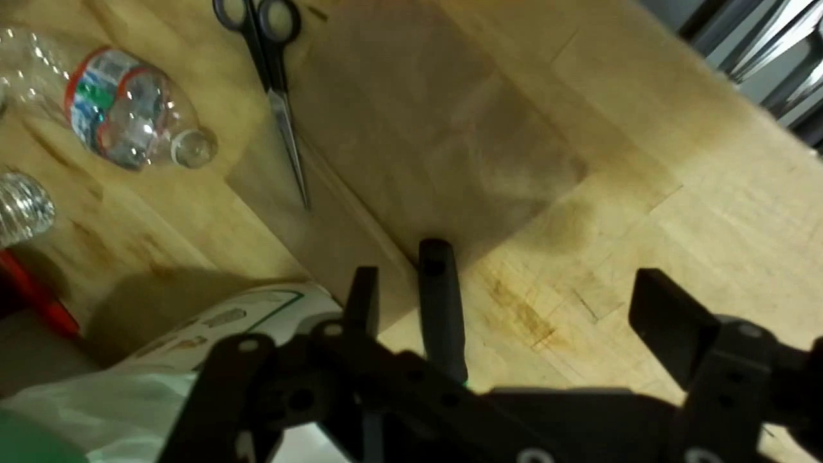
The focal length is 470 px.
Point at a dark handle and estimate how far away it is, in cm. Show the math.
Location: (438, 283)
Opposite edges: (420, 313), (461, 309)
Size in pixels = sqrt((461 - 420)^2 + (313 - 309)^2) = 41 px
Real size: about 2.8 cm
Depth = focal length * real size / size in pixels = 470 * 2.8 / 41 = 32.1 cm
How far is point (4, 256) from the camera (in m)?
0.522
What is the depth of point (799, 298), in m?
0.238
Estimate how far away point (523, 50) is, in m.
0.239
